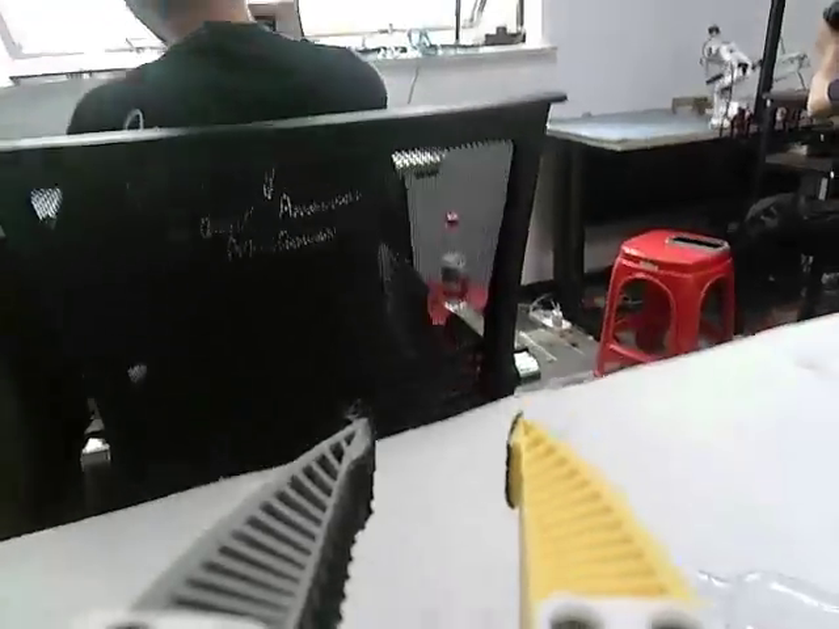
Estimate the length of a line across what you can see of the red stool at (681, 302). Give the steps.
Real size ≈ 34.7 cm
Edge pixels: (606, 302), (734, 302)
Size in pixels = 734 - 606 = 128 px
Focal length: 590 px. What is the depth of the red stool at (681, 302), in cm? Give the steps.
Distance from the camera = focal length * real size / size in pixels = 590 * 34.7 / 128 = 159.9 cm
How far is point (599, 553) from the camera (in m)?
0.087
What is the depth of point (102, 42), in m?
1.570
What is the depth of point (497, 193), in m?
0.551
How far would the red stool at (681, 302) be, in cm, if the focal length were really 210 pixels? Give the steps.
Distance from the camera = focal length * real size / size in pixels = 210 * 34.7 / 128 = 56.9 cm
